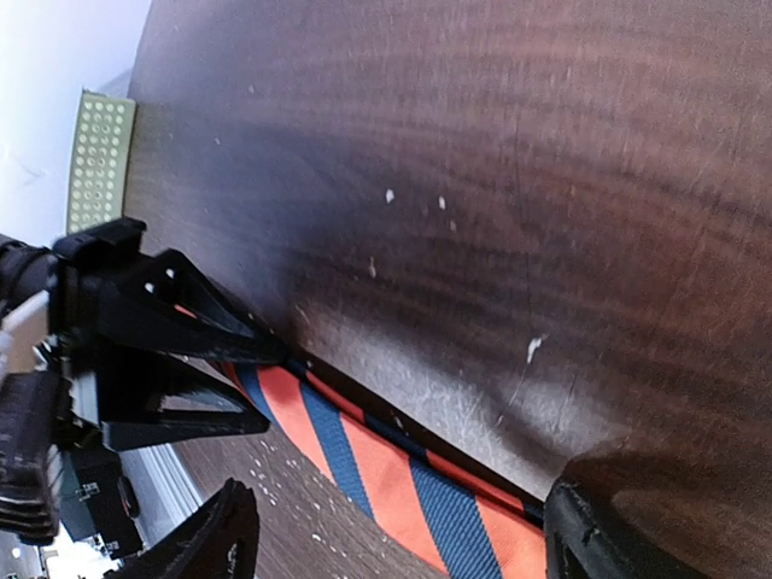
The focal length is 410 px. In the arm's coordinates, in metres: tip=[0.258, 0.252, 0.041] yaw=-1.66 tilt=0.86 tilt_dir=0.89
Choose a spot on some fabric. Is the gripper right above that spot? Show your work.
Fabric: pixel (471, 530)
Spot straight below the gripper: (459, 473)
Error right in the image ≈ 0.006 m
Error up in the image ≈ -0.016 m
Image right, in the arm's axes = (cos(yaw), sin(yaw)) = (cos(-1.66), sin(-1.66)) = (-0.089, -0.996)
Image up, in the arm's axes = (-sin(yaw), cos(yaw)) = (0.996, -0.089)
Move = error right × image right + error up × image up = 0.006 × (-0.089, -0.996) + (-0.016) × (0.996, -0.089) = (-0.016, -0.005) m
Goal = tip + move = (0.258, 0.252) + (-0.016, -0.005) = (0.242, 0.247) m
Length of the move = √((-0.016)² + (-0.005)²) = 0.017 m
Lined up (within 0.02 m)? 0.017 < 0.02, so yes
